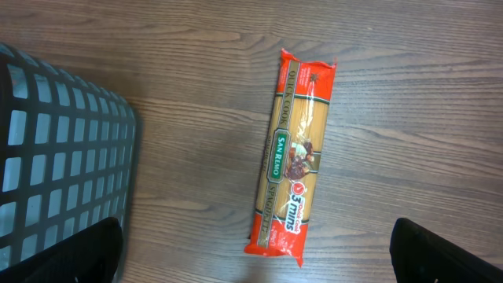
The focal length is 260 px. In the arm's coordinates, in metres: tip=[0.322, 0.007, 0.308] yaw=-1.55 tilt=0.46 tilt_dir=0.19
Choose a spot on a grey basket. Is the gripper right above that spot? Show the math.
Grey basket: at (68, 121)
Where the gripper would land: (268, 165)
Gap right in the image ≈ -0.191 m
Gap up in the image ≈ 0.052 m
Image right, in the arm's axes = (cos(yaw), sin(yaw)) = (cos(-1.55), sin(-1.55)) = (0.021, -1.000)
Image up, in the arm's axes = (-sin(yaw), cos(yaw)) = (1.000, 0.021)
Move = gap right * image right + gap up * image up = -0.191 * (0.021, -1.000) + 0.052 * (1.000, 0.021) = (0.048, 0.192) m
Goal = tip + move = (0.322, 0.007) + (0.048, 0.192) = (0.370, 0.199) m
Length of the move = sqrt(0.048^2 + 0.192^2) = 0.198 m
Lined up (within 0.02 m)? 0.198 >= 0.02, so no
